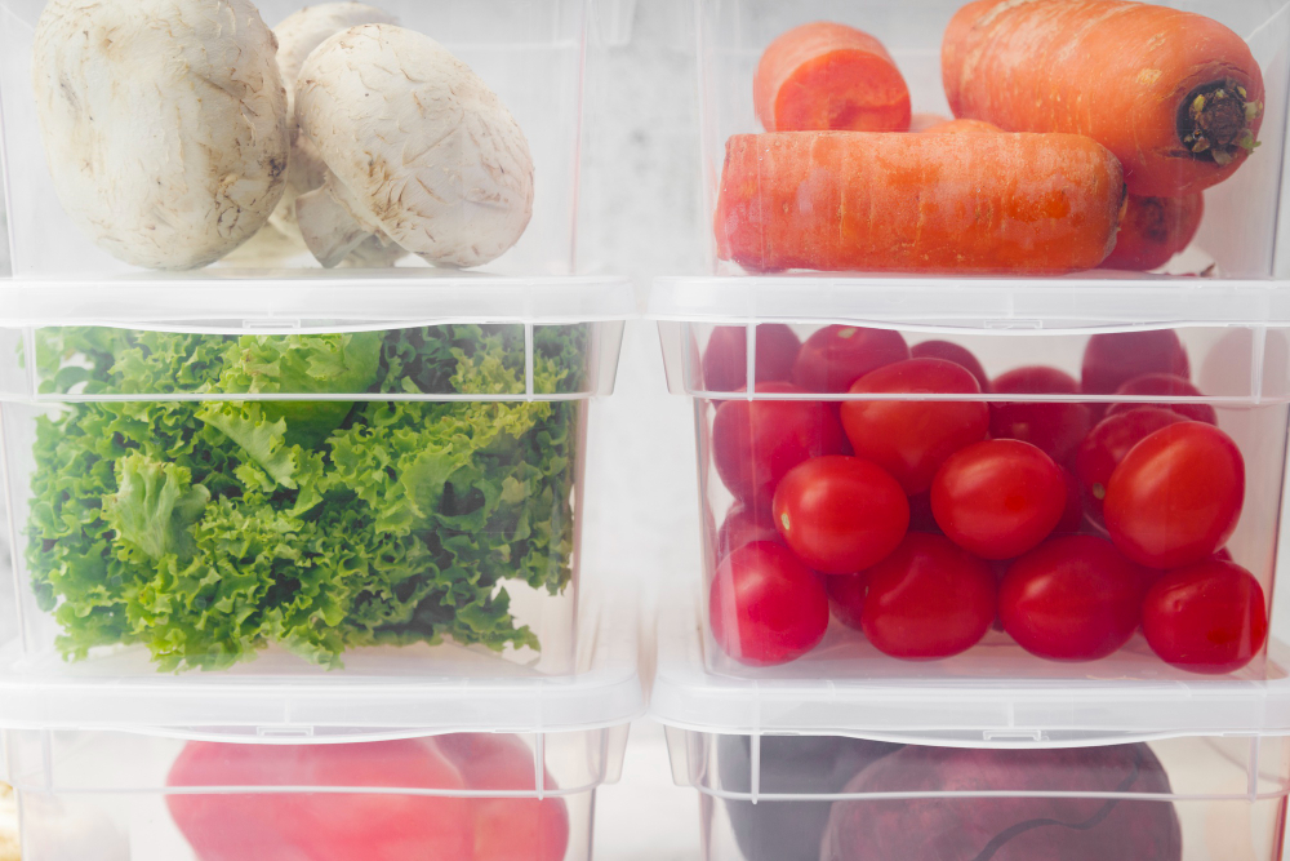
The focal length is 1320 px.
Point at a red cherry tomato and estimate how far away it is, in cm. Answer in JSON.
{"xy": [1072, 599], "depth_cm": 29.9}
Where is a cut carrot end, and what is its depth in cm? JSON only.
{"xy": [844, 96], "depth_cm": 30.8}
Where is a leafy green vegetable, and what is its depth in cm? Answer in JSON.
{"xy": [298, 492], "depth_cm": 30.1}
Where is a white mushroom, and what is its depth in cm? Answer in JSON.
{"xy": [409, 151], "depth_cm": 29.9}
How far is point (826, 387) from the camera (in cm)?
30.1
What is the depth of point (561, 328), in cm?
31.0
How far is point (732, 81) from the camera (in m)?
0.316
